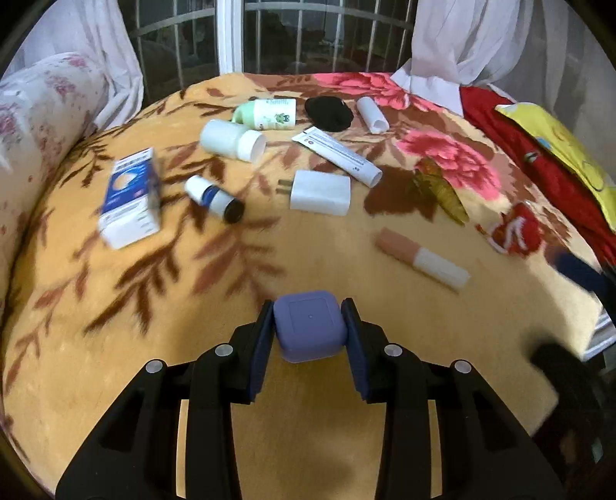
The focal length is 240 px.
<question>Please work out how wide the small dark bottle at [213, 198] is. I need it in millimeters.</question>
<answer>21</answer>
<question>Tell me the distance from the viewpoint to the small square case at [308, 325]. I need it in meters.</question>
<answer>0.098</answer>
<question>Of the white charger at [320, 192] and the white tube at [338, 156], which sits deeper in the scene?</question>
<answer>white tube</answer>
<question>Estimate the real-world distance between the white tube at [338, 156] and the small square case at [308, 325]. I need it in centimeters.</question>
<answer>19.9</answer>
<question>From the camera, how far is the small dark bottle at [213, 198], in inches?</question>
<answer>7.2</answer>
